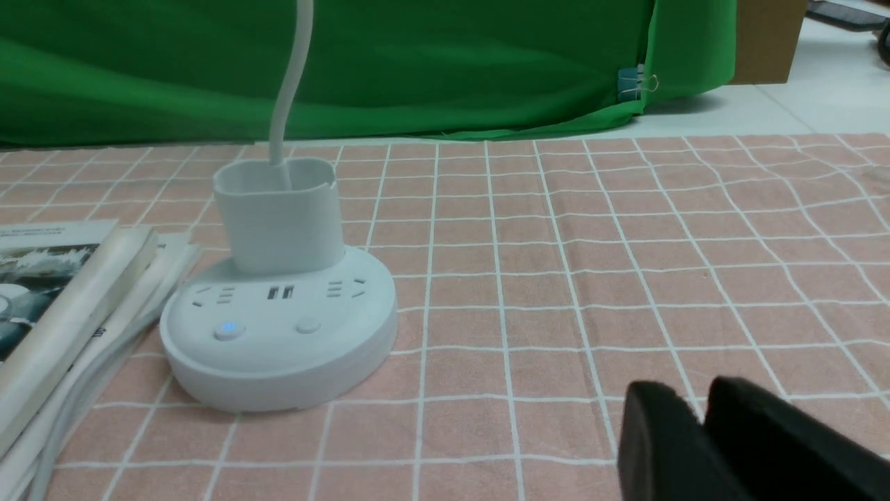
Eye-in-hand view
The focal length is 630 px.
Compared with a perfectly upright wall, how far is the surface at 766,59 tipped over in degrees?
3°
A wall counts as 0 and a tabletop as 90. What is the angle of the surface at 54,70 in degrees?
30°
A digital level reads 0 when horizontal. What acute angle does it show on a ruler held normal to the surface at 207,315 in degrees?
87°
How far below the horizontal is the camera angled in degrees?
33°
